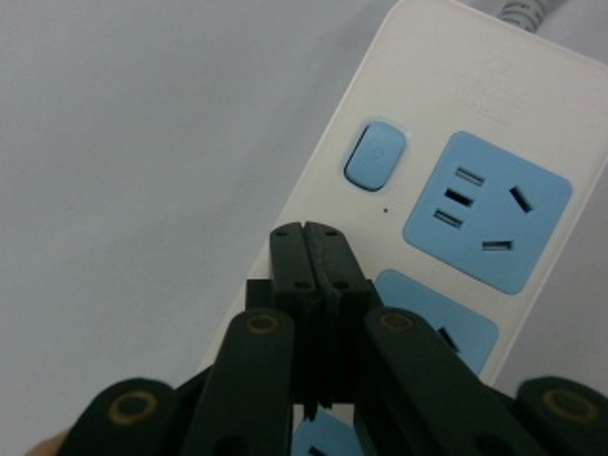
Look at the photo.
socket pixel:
(487, 211)
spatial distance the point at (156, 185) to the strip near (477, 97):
10.7 centimeters.
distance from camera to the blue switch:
11.4 centimeters.
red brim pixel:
No red brim visible.
